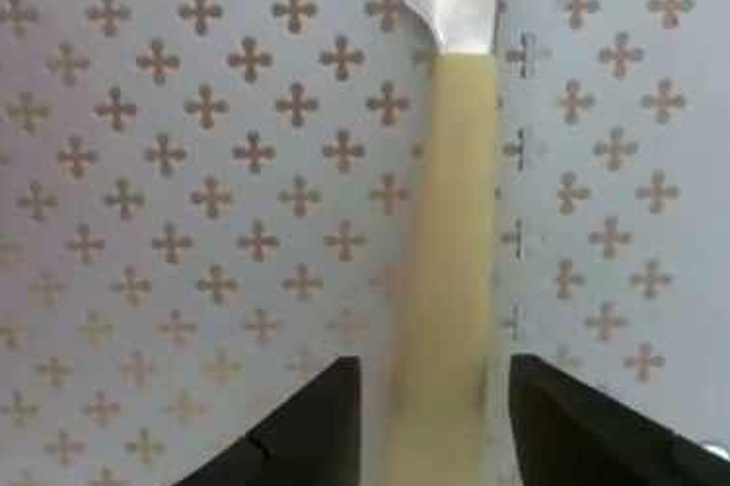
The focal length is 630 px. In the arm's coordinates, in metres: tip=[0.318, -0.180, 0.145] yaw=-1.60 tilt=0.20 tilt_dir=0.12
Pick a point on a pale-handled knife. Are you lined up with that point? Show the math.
Pale-handled knife: pixel (442, 310)
Going straight down, the gripper lands at: (434, 382)
Error right in the picture ≈ 0.001 m
Error up in the picture ≈ 0.014 m
Picture right, in the arm's axes = (cos(yaw), sin(yaw)) = (cos(-1.60), sin(-1.60)) = (-0.029, -1.000)
Picture up, in the arm's axes = (-sin(yaw), cos(yaw)) = (1.000, -0.029)
Move = error right × picture right + error up × picture up = 0.001 × (-0.029, -1.000) + 0.014 × (1.000, -0.029) = (0.014, -0.001) m
Goal = tip + move = (0.318, -0.180) + (0.014, -0.001) = (0.332, -0.181) m
Distance to move = √(0.014² + (-0.001)²) = 0.014 m
Lined up (within 0.02 m)? 0.014 < 0.02, so yes
